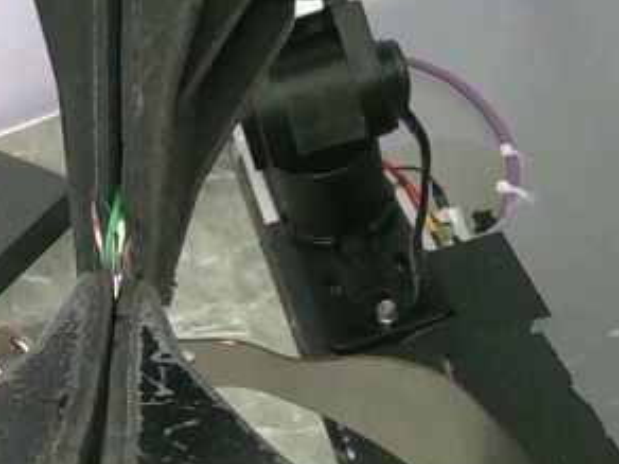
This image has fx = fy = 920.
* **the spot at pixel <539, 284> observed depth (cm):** 51.1
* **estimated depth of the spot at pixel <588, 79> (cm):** 62.4
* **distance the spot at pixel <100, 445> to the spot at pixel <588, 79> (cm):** 58.8
